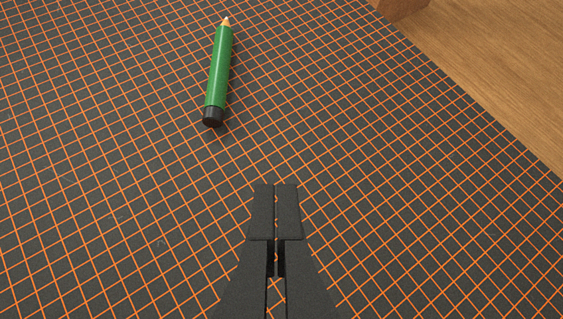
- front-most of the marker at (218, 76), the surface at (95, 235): surface at (95, 235)
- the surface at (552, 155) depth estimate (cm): 124.9
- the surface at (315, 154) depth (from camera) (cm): 22.5
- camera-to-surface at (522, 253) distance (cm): 20.3
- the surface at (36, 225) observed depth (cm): 19.2
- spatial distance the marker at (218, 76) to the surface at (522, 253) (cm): 25.8
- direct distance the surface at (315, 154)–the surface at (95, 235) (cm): 16.2
